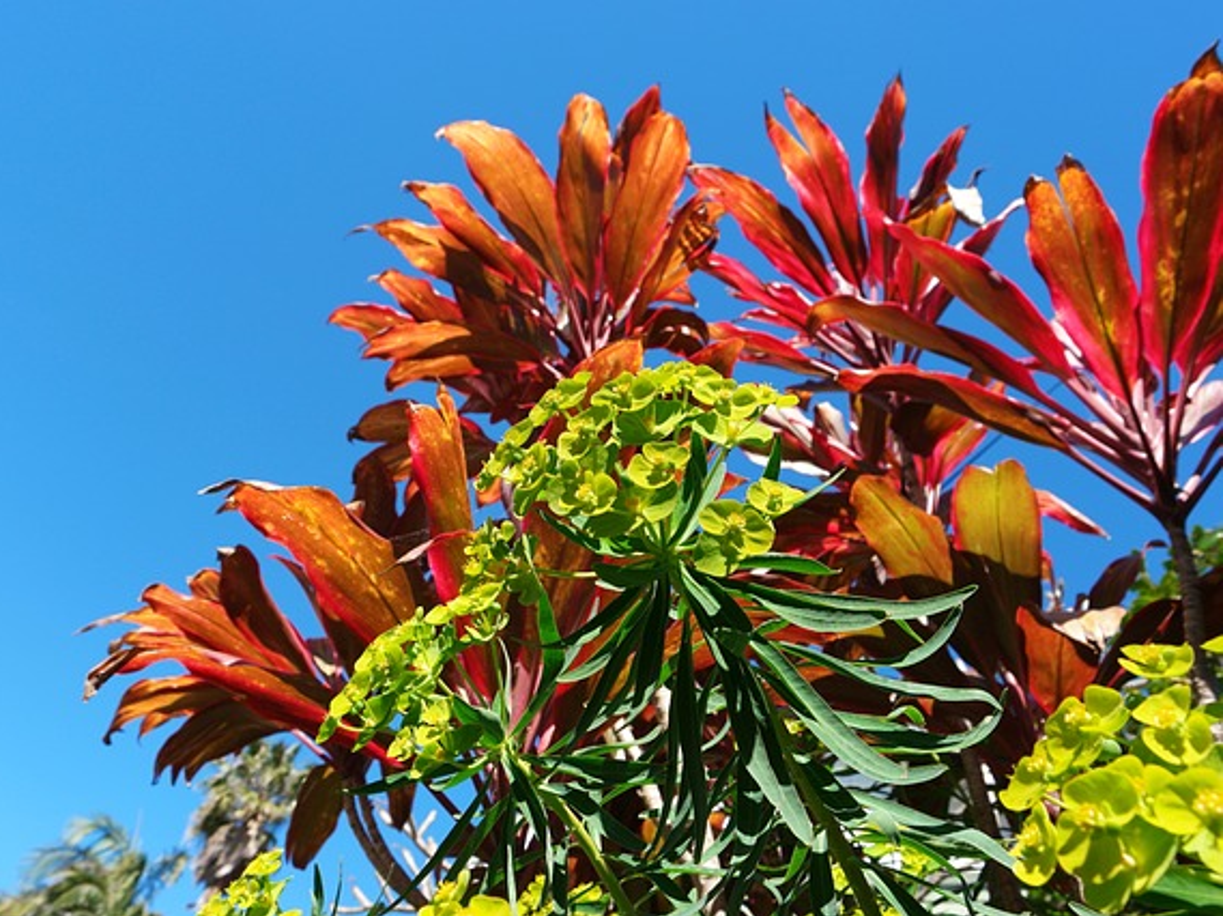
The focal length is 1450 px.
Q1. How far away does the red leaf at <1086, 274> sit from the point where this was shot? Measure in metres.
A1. 1.685 m

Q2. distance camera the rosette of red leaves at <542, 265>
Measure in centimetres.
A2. 210.2 cm

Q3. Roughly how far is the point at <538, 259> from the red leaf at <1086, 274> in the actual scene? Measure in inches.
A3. 30.1 in

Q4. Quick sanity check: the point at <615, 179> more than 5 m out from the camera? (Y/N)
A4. N

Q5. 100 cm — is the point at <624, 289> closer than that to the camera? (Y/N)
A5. N

